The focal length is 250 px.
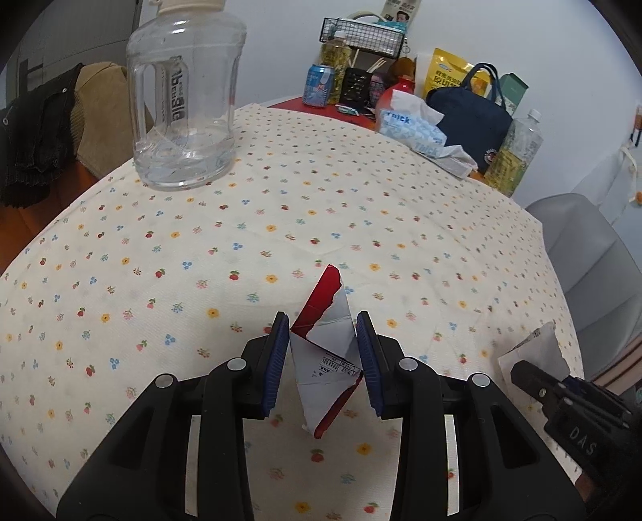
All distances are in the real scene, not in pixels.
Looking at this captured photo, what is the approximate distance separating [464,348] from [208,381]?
0.18 m

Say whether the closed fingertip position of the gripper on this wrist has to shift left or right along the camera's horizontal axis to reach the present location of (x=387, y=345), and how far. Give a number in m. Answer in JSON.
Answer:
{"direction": "right", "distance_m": 0.027}

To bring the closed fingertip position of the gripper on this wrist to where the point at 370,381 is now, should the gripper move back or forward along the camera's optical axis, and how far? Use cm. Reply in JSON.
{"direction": "back", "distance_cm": 5.0}

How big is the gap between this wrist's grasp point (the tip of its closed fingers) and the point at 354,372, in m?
0.03

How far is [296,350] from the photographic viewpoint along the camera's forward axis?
117 mm

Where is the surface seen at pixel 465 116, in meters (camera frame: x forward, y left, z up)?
(0.439, -0.340, 0.331)

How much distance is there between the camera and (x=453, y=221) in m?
0.28

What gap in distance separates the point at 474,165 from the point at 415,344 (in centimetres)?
54.7

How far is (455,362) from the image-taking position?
149 mm

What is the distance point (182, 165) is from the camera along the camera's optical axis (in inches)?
8.00

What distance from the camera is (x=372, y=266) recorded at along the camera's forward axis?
19.6 cm

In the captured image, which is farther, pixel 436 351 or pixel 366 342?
pixel 436 351

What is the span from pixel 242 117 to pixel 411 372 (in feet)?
1.51

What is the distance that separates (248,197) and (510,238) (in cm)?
37.9

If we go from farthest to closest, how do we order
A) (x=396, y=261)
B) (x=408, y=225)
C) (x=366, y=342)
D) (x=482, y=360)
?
(x=408, y=225) > (x=396, y=261) > (x=482, y=360) > (x=366, y=342)

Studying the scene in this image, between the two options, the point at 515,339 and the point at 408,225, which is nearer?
the point at 515,339

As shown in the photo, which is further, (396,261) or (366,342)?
(396,261)

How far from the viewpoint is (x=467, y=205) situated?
332mm

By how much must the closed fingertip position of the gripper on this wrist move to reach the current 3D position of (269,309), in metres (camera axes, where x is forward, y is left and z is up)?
(0.021, 0.032, 0.001)

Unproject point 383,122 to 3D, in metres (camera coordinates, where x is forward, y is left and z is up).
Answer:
(0.411, -0.120, 0.257)

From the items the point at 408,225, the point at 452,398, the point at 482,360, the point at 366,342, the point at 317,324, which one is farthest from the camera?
the point at 408,225

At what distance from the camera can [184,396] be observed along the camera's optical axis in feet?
0.21

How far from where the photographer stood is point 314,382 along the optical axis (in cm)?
10.8

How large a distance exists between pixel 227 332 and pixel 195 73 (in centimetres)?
20.7

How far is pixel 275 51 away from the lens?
27.55 inches

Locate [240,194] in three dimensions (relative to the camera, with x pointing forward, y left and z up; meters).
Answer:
(0.226, 0.078, 0.060)

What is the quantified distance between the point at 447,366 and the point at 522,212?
1.532 feet
